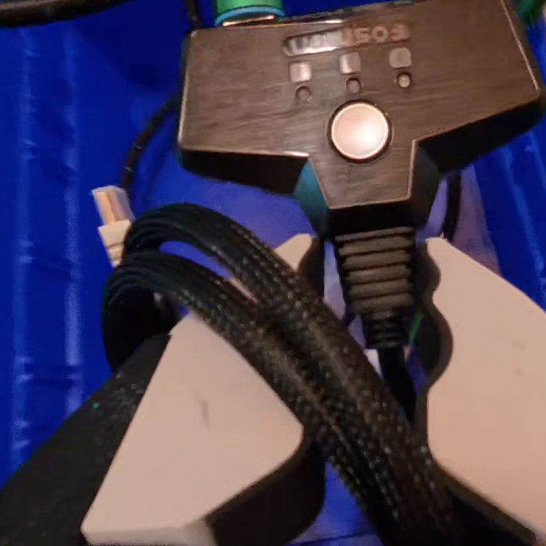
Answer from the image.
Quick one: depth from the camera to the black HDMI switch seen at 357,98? 12.4cm
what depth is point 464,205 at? 25.0cm
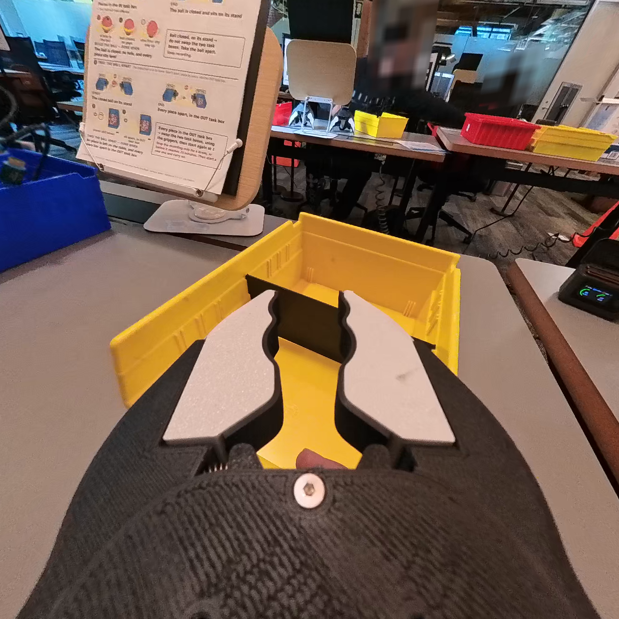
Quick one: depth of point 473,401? 7.2cm
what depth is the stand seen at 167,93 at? 38.3cm
